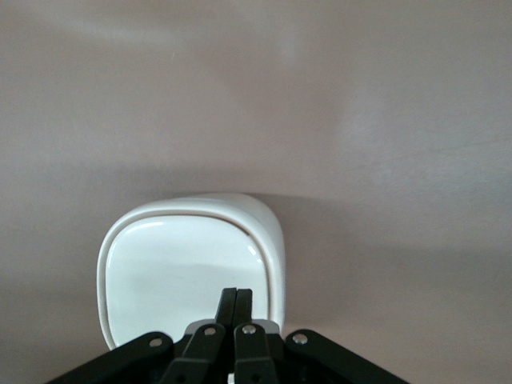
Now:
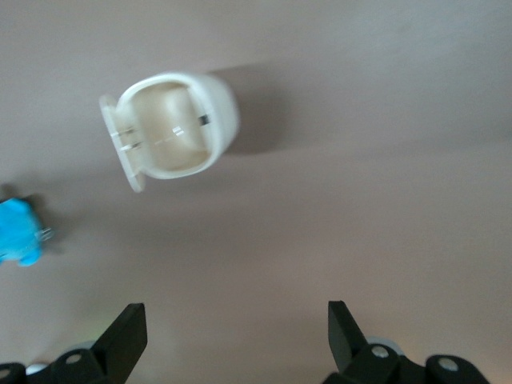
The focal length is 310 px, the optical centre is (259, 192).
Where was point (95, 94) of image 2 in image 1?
[76, 186]
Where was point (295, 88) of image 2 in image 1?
[375, 251]
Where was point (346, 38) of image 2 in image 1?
[461, 204]
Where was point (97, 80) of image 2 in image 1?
[86, 168]
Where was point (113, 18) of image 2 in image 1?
[138, 97]
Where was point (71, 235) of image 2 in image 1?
out of view
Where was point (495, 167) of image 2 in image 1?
out of view
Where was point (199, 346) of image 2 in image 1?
out of view
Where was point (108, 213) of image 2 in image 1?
[30, 360]
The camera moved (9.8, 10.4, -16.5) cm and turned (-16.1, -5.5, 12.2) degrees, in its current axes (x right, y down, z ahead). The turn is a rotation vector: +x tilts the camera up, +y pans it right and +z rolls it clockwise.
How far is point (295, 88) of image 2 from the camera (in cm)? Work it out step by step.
Match in image 1: (375, 251)
Lens distortion: small
Corrected for the turn = (375, 251) rotated by (16.1, 5.5, -12.2) degrees = (411, 134)
Shift in x = 411 - 295 = 116 px
Pixels from centre = 411 - 259 = 152 px
Depth = (focal length * move right - pixels from centre * move ahead) / shift = (310 * 9.8 - 152 * (-16.5)) / 116 = (3038 - (-2508)) / 116 = 5546 / 116 = 47.8 cm
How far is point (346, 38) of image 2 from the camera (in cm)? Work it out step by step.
Match in image 1: (461, 204)
Lens distortion: small
Corrected for the turn = (461, 204) rotated by (16.1, 5.5, -12.2) degrees = (506, 61)
Shift in x = 506 - 346 = 160 px
Pixels from centre = 506 - 259 = 247 px
Depth = (focal length * move right - pixels from centre * move ahead) / shift = (310 * 9.8 - 247 * (-16.5)) / 160 = (3038 - (-4075.5)) / 160 = 7113.5 / 160 = 44.5 cm
